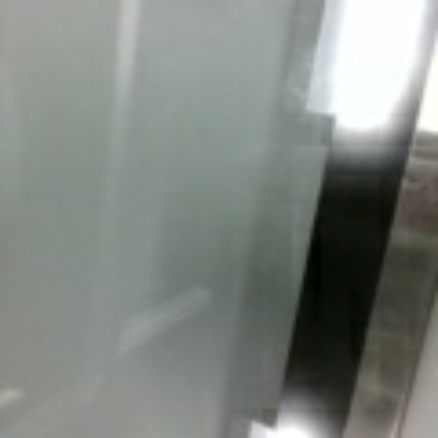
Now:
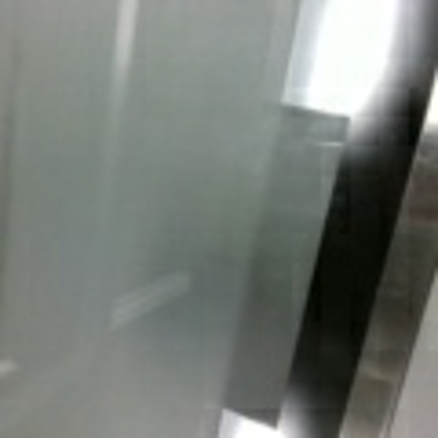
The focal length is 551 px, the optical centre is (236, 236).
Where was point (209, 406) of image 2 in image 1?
out of view
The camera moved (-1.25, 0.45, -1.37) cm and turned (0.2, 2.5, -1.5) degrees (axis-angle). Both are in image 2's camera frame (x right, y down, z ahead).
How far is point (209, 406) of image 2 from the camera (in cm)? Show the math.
In image 1: out of view, so can't triangulate
Depth ≈ 21.7 cm
